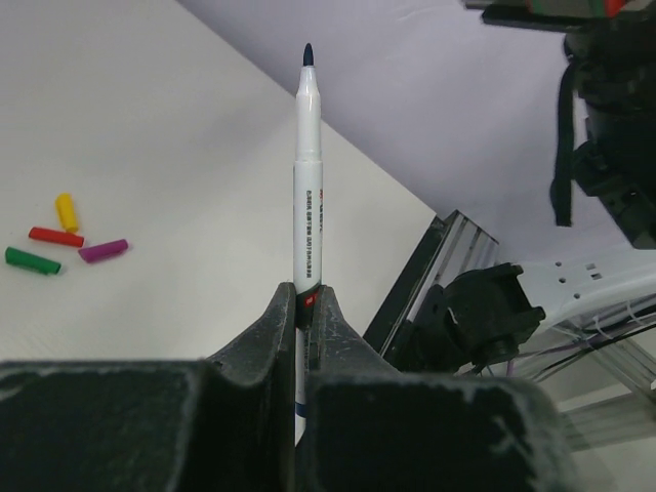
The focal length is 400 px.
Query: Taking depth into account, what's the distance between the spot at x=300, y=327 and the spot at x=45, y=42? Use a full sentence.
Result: As the crow flies, the spot at x=300, y=327 to the spot at x=45, y=42 is 22.7 inches.
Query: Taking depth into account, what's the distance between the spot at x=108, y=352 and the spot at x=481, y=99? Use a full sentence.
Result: As the crow flies, the spot at x=108, y=352 to the spot at x=481, y=99 is 21.9 inches.
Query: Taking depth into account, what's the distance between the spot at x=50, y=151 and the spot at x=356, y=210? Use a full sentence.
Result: As the crow flies, the spot at x=50, y=151 to the spot at x=356, y=210 is 14.7 inches.
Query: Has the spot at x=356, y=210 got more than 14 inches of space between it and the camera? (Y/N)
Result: Y.
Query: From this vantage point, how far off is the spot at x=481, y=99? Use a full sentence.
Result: In this image, the depth of the spot at x=481, y=99 is roughly 22.5 inches.
